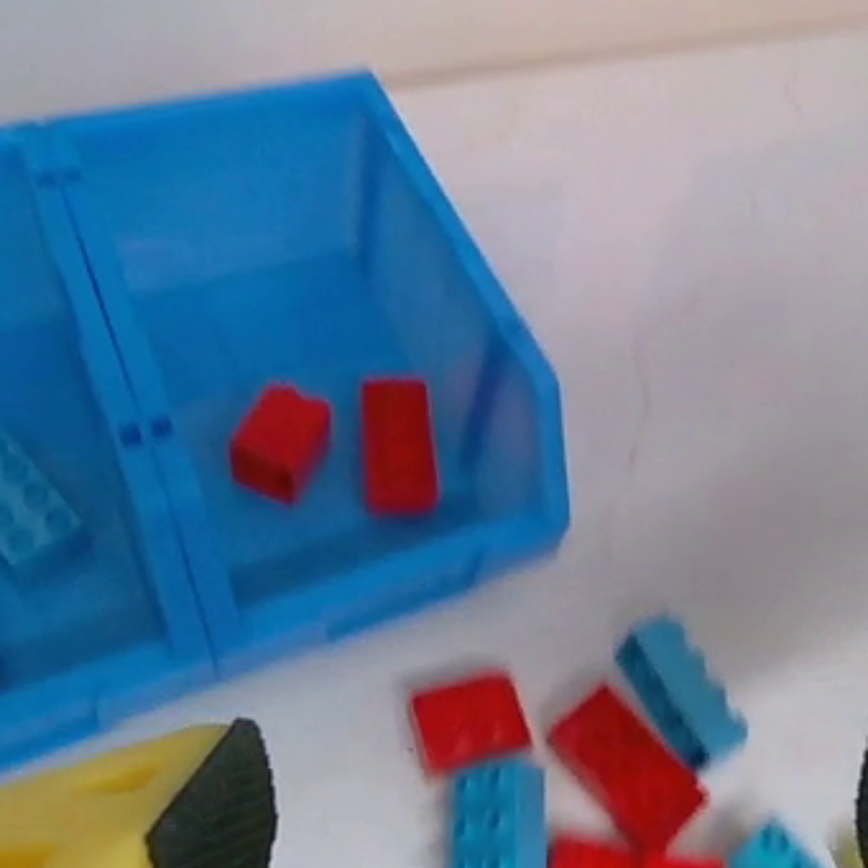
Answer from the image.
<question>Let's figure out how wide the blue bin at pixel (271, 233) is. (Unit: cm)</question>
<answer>15.0 cm.</answer>
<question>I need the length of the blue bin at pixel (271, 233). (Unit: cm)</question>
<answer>24.6 cm.</answer>
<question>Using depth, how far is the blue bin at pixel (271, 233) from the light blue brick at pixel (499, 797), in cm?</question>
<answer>30.7 cm.</answer>
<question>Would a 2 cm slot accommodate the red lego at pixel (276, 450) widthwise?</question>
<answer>No.</answer>
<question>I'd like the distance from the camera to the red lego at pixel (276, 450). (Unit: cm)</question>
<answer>44.4 cm.</answer>
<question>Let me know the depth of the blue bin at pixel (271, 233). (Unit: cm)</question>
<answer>52.7 cm.</answer>
